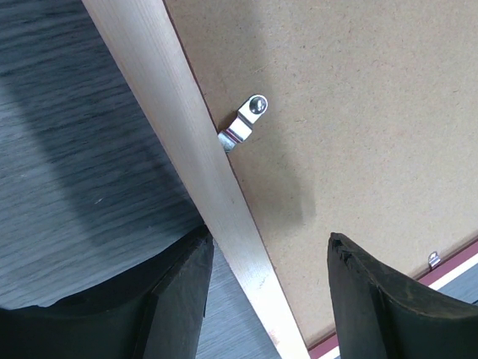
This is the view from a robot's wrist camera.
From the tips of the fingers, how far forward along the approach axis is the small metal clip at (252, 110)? 2 cm along the approach axis.
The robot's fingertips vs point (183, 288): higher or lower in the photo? The robot's fingertips are higher in the photo.
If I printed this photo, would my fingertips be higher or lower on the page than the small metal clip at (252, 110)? In the photo, the fingertips appear lower than the small metal clip at (252, 110).
